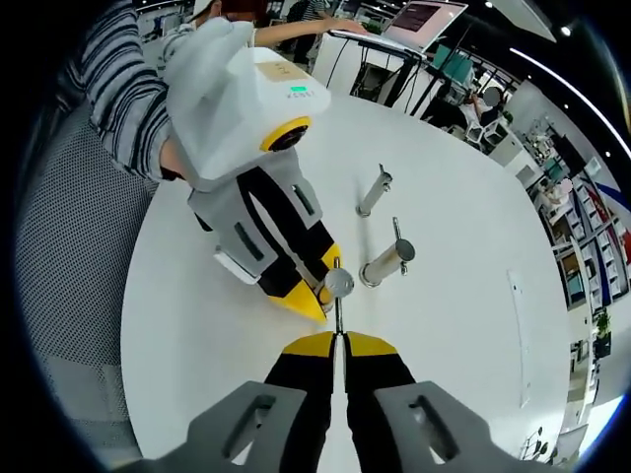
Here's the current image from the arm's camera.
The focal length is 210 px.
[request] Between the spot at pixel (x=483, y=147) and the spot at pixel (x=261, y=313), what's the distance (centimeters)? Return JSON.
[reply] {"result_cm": 361.8}
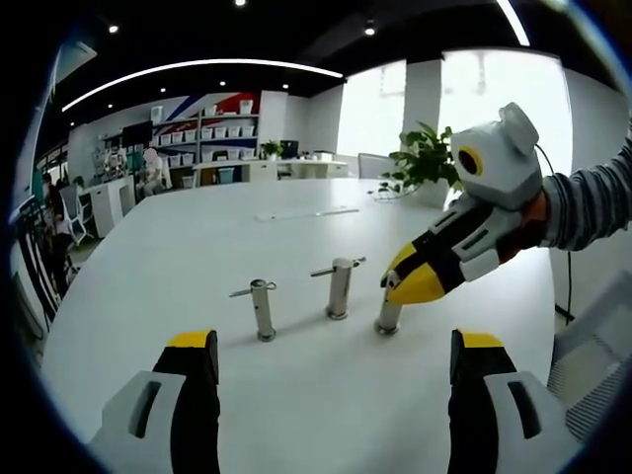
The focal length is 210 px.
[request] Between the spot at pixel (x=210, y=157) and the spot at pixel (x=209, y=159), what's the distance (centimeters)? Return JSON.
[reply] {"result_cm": 5.3}
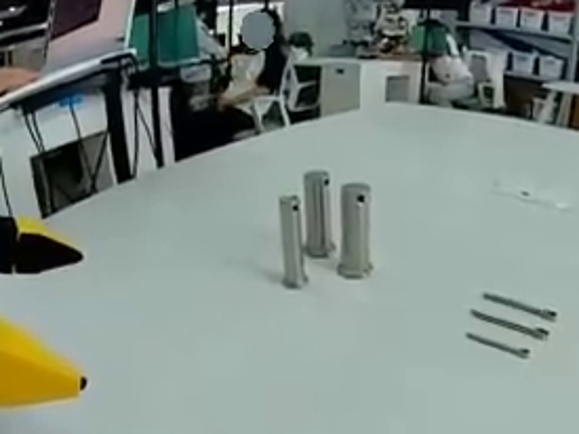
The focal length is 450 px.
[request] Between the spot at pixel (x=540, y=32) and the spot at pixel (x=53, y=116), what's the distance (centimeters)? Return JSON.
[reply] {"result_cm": 500.2}
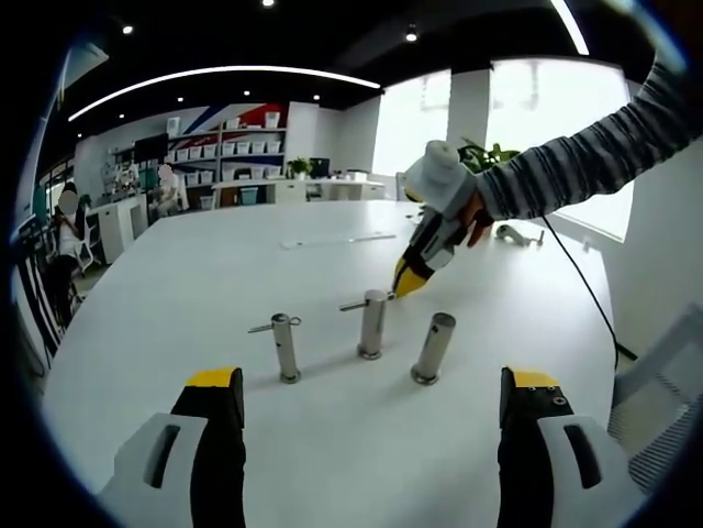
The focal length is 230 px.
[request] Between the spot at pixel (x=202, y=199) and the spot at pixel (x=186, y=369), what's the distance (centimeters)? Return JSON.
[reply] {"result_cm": 489.2}
